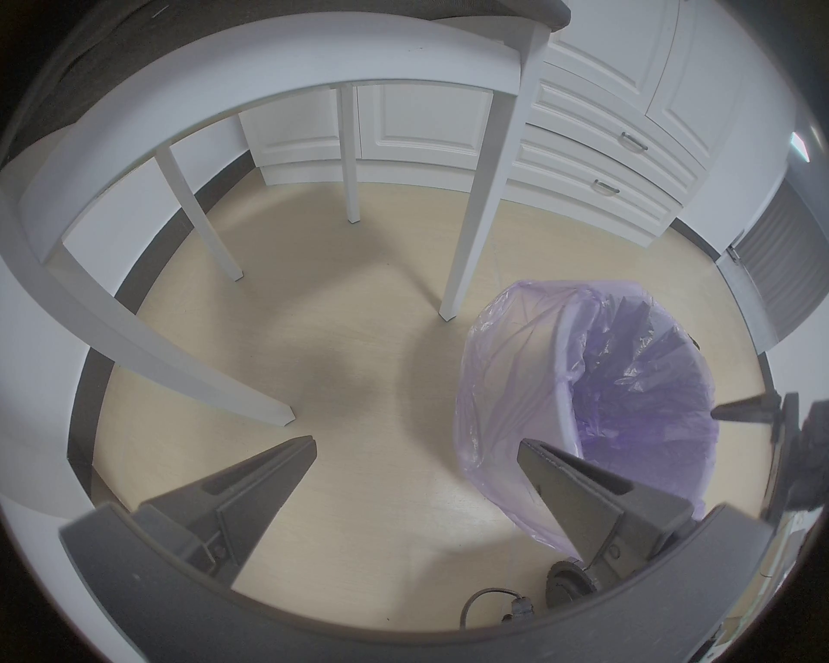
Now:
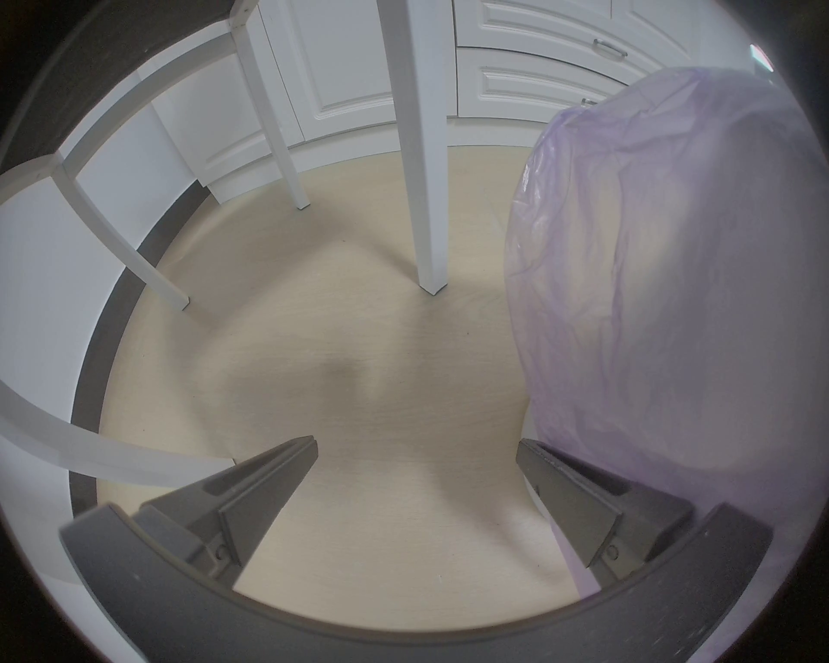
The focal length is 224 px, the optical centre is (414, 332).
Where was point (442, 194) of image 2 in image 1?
[470, 273]
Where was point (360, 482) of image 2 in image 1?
[386, 427]
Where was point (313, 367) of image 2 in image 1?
[362, 352]
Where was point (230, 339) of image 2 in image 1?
[290, 318]
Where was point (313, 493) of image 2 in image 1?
[352, 432]
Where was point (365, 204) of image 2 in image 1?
[405, 236]
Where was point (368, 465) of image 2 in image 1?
[393, 417]
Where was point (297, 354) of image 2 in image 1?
[350, 340]
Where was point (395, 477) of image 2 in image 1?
[408, 426]
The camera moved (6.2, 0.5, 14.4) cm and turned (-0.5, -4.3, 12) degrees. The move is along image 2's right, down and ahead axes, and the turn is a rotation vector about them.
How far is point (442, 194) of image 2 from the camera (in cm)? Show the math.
In image 1: (470, 273)
Lens distortion: too large to triangulate
Depth by eye: about 16.1 cm
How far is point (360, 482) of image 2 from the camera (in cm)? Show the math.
In image 1: (386, 427)
Lens distortion: too large to triangulate
Depth by eye: about 18.0 cm
